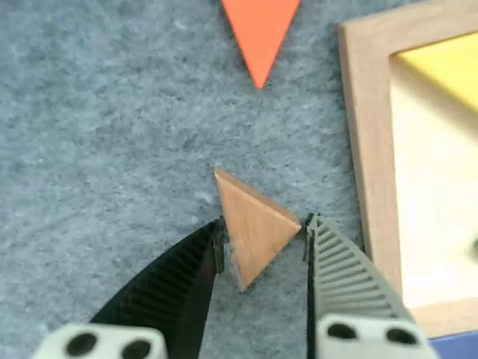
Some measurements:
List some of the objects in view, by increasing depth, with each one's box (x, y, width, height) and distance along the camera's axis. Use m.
yellow triangle block: [396, 32, 82, 80], 0.087 m
wooden tray: [339, 0, 139, 336], 0.104 m
blue plastic object: [431, 331, 47, 28], 0.136 m

